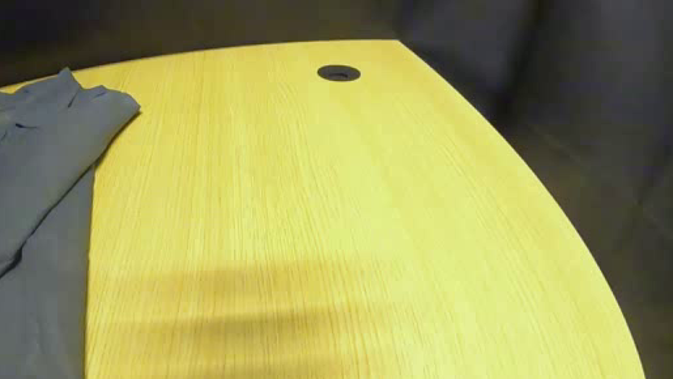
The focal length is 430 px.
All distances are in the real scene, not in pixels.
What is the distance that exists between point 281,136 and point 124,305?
226 millimetres

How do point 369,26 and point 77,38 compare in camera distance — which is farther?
point 369,26

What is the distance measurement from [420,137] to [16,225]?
36.5 centimetres

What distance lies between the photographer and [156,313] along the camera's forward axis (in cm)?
22.0

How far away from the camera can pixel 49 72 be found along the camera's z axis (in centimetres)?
51.7

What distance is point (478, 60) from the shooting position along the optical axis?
2.050ft

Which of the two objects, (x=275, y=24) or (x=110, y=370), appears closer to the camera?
(x=110, y=370)

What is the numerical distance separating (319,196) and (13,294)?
236 mm

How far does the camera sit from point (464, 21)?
593mm

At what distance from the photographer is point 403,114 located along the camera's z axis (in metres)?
0.434

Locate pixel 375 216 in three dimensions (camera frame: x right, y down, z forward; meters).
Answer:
(0.029, 0.021, 0.305)

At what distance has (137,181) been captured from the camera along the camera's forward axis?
0.325m

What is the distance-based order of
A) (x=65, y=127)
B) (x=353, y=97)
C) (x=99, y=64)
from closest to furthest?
1. (x=65, y=127)
2. (x=353, y=97)
3. (x=99, y=64)

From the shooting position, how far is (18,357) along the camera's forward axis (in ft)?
0.572

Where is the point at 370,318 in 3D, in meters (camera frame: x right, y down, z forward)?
(0.023, 0.081, 0.234)

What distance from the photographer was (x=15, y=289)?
8.45 inches

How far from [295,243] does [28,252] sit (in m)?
0.198

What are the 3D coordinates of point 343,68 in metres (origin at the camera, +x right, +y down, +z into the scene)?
(0.018, -0.173, 0.528)

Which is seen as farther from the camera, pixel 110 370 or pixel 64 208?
pixel 64 208

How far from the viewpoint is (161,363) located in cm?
19.3

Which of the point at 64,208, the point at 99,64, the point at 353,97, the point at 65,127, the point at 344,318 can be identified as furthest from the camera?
the point at 99,64

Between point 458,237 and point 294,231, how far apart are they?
0.118 m

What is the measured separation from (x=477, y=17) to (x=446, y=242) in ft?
1.542
